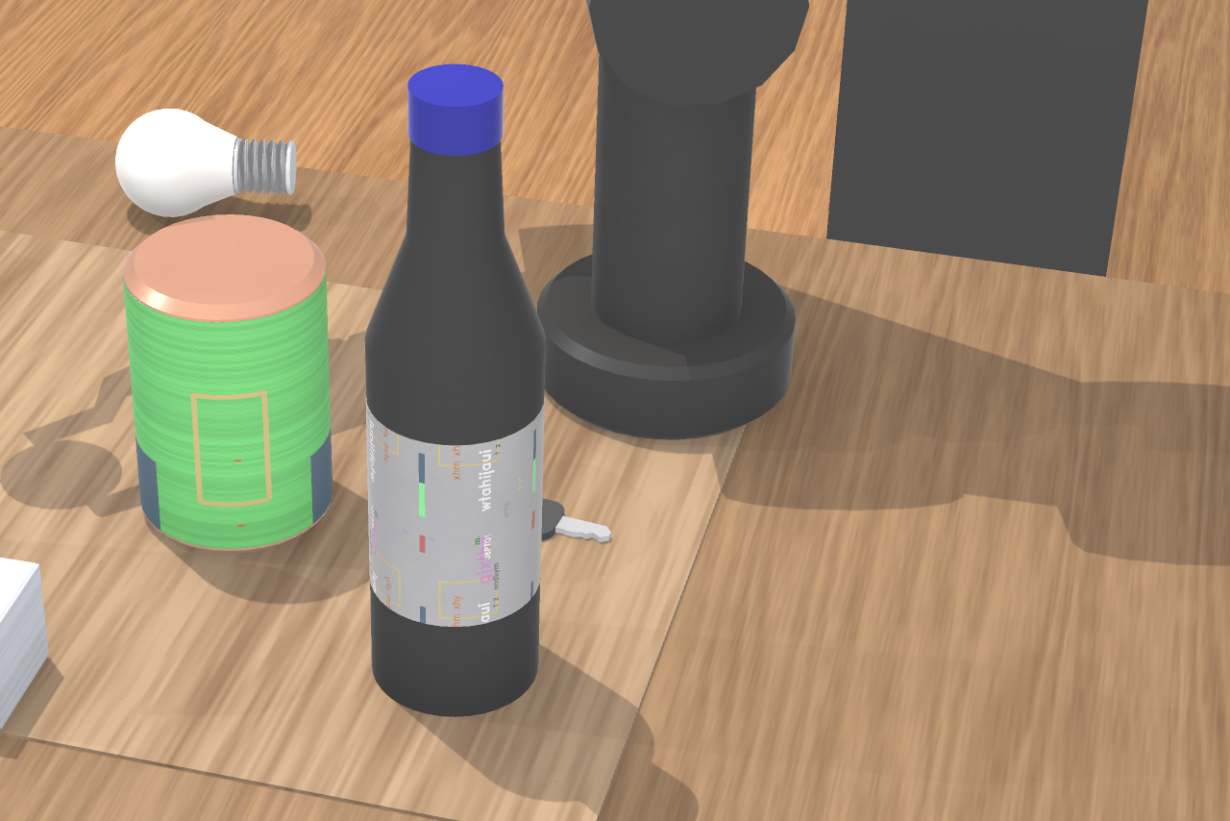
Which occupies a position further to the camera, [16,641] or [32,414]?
[32,414]

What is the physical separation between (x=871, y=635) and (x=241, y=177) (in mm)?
398

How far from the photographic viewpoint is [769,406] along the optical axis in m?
1.11

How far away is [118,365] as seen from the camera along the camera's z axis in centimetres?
112.8

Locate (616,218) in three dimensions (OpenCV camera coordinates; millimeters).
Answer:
(1, -76, 1072)

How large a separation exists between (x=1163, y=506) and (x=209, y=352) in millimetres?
383

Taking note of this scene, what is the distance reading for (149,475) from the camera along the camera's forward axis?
1.01 metres

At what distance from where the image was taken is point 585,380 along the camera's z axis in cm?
108.8

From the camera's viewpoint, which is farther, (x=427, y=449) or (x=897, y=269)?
(x=897, y=269)

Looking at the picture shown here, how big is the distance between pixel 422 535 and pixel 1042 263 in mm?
1470

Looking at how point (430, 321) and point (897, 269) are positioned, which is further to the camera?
point (897, 269)

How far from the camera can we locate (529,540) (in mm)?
922

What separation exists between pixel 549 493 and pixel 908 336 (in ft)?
0.66

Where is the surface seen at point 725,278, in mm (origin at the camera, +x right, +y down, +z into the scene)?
(44, -53, 1085)

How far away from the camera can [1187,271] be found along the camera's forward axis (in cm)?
278.7

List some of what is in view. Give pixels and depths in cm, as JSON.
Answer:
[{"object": "bottle", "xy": [455, 422], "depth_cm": 87.6}]

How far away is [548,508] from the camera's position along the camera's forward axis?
1.05m

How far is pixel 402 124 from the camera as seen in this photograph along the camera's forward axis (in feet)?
9.86
